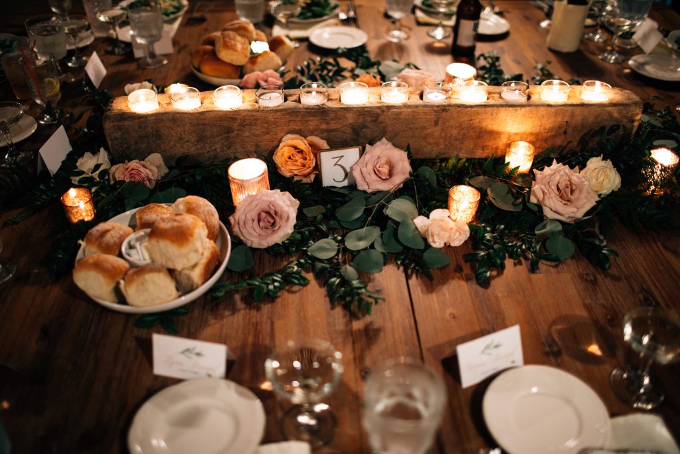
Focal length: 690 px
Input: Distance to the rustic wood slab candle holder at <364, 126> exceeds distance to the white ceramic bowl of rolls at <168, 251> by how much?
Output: About 25 cm.
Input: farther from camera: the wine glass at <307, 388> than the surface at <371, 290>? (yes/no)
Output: No.
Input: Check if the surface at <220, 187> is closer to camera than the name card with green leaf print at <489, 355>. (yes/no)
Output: No.
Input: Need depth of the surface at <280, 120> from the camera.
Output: About 110 cm.
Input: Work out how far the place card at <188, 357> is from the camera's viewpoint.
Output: About 82 cm.
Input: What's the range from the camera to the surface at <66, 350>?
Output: About 87 cm.
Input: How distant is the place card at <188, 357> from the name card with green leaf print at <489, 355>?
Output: About 36 cm.
